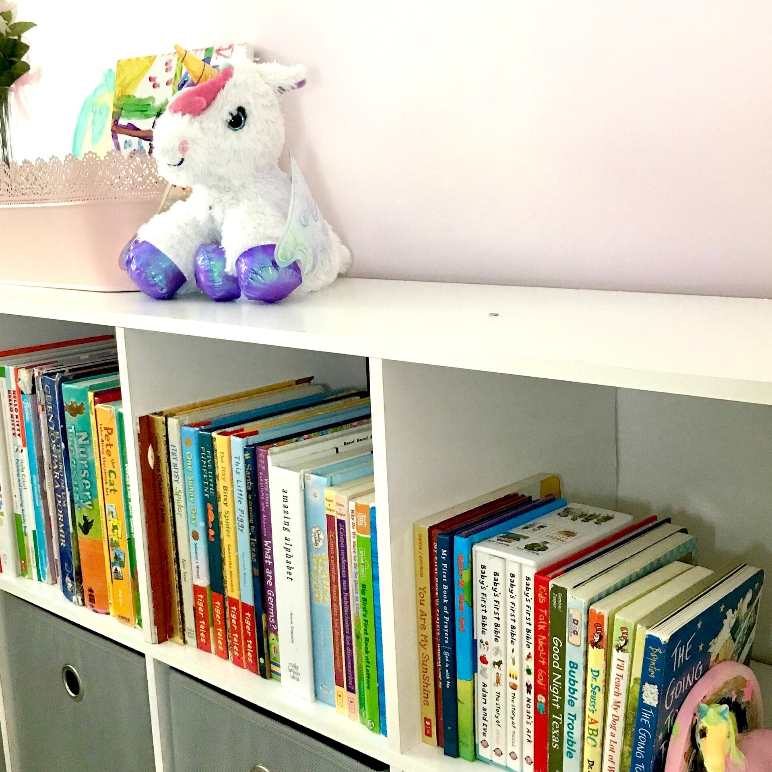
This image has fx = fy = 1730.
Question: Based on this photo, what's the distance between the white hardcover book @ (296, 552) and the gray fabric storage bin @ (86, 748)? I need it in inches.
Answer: roughly 15.2 inches

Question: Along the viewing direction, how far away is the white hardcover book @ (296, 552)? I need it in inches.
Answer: roughly 52.8 inches

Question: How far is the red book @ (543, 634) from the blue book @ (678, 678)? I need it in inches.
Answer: roughly 4.2 inches

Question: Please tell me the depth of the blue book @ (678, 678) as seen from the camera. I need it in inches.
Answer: roughly 44.0 inches

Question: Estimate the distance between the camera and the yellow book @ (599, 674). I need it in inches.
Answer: roughly 45.0 inches

